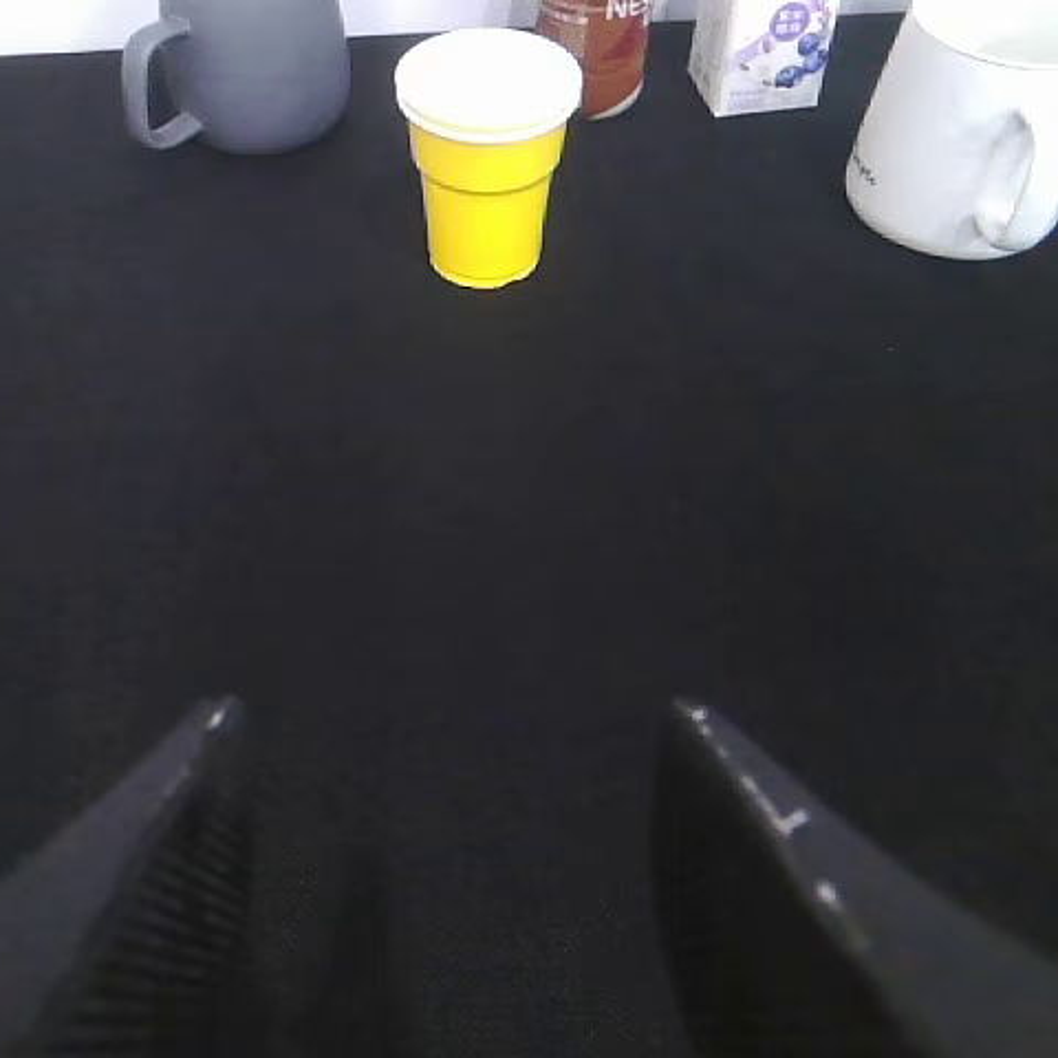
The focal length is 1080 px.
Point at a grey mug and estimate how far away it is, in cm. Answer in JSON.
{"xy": [258, 67], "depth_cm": 49.8}
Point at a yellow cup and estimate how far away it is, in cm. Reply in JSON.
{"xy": [490, 98], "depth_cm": 41.0}
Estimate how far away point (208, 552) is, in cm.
36.2
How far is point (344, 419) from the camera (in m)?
0.404
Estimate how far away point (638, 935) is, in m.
0.274
